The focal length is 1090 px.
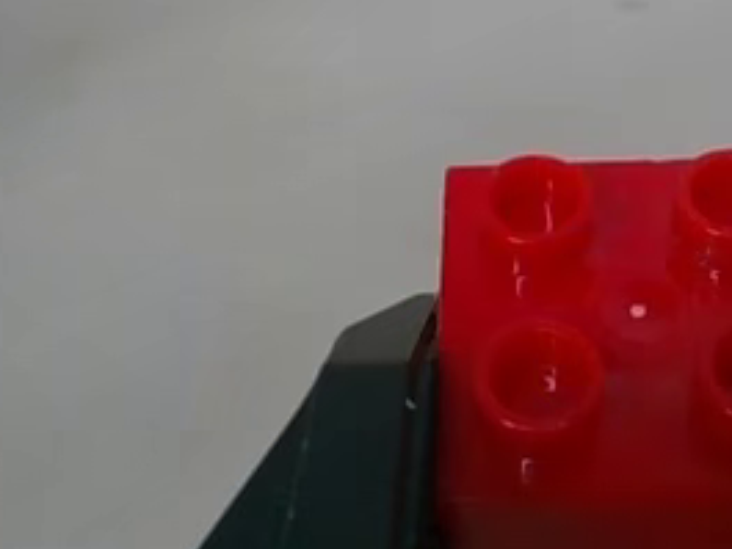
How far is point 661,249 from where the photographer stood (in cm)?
8.2

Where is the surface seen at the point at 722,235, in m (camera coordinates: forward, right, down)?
(0.076, 0.025, -0.003)

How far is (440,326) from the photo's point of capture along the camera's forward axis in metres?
0.081

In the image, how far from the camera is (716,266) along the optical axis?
77 millimetres

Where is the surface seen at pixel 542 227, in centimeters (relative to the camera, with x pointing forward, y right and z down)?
(8.6, 1.4, -0.4)

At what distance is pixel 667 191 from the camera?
84 millimetres

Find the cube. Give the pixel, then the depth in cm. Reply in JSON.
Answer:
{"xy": [653, 404], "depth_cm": 7.4}

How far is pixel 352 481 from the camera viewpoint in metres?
0.067

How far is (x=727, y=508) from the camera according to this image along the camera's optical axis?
71mm

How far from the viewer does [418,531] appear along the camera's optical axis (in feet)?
0.215

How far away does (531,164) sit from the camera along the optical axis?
0.272ft
